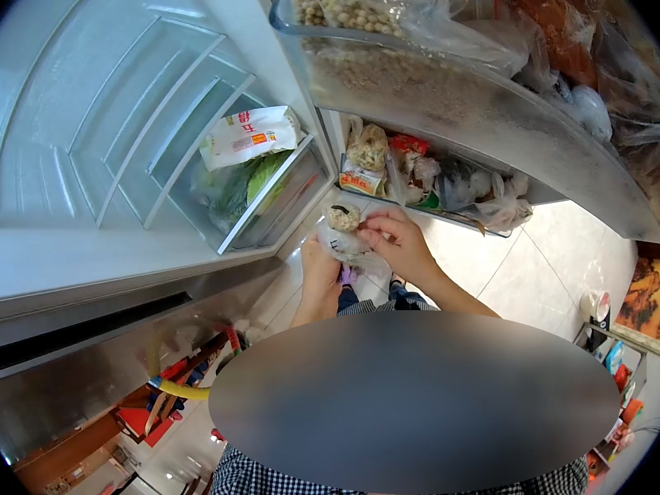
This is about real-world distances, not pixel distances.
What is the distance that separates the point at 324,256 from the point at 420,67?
0.875 ft

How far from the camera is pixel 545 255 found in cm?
124.3

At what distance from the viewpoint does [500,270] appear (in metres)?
1.264

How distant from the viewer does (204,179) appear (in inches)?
32.94

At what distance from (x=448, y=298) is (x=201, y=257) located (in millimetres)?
658

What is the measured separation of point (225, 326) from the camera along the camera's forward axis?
1.322 m

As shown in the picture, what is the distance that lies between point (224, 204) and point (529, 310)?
6.158 ft

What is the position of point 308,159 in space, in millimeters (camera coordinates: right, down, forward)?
(-72, -302, 835)

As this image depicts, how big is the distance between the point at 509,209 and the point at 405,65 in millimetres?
416

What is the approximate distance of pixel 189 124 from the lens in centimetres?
74.5

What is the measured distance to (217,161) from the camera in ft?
1.886

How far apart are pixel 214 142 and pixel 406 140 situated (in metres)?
0.462

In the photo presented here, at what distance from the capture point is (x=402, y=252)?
0.313 metres

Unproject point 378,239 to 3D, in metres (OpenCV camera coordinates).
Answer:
(0.062, -0.010, 0.325)

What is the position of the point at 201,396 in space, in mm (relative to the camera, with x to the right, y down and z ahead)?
(-408, 488, 641)

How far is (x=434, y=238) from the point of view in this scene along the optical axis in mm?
1271

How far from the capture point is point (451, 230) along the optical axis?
123.9cm
